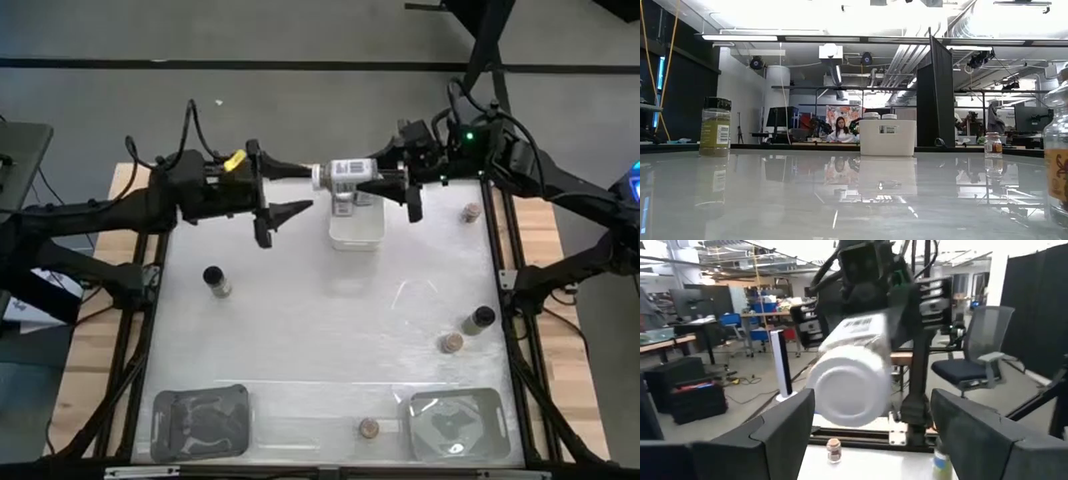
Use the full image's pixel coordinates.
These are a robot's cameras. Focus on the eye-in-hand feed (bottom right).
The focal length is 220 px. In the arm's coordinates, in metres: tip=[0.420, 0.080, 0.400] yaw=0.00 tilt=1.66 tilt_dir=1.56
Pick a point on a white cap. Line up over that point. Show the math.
White cap: pixel (851, 390)
Where the gripper would land: (875, 399)
Gap right in the picture ≈ -0.012 m
Gap up in the picture ≈ 0.001 m
Picture right, in the arm's axes = (cos(yaw), sin(yaw)) = (cos(0.00), sin(0.00)) = (1.000, 0.000)
Picture up, in the arm's axes = (-sin(yaw), cos(yaw)) = (0.000, 1.000)
Move = gap right × picture right + gap up × picture up = -0.012 × (1.000, 0.000) + 0.001 × (0.000, 1.000) = (-0.012, 0.001) m
Target = tip + move = (0.420, 0.080) + (-0.012, 0.001) = (0.408, 0.081) m
Distance to move = √((-0.012)² + 0.001²) = 0.012 m
Lined up before moving (within 0.02 m)? 0.012 < 0.02, so yes
